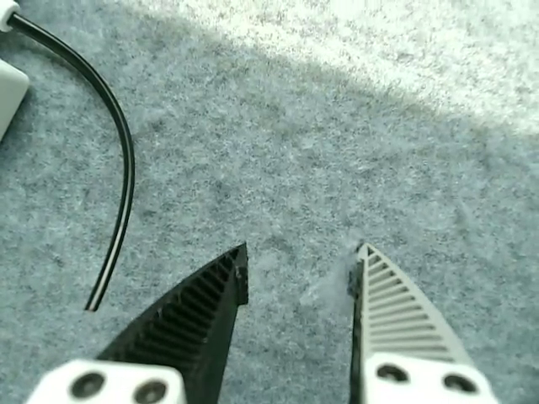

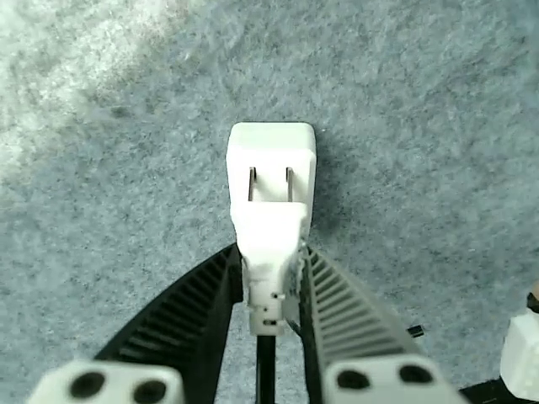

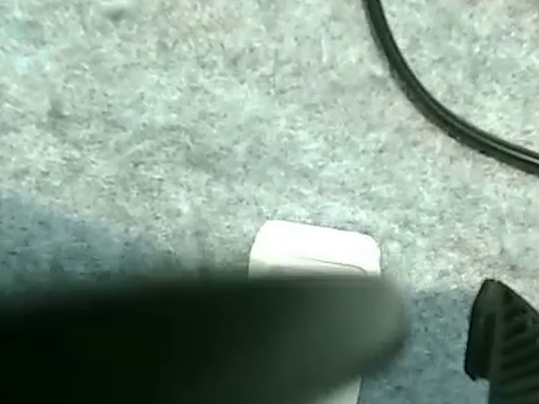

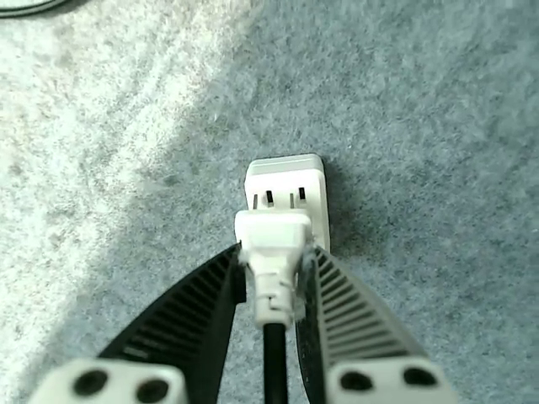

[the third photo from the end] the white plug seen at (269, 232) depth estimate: 12.4 cm
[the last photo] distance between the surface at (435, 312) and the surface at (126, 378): 16.2 cm
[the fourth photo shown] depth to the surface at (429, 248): 17.3 cm
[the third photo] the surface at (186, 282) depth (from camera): 16.3 cm
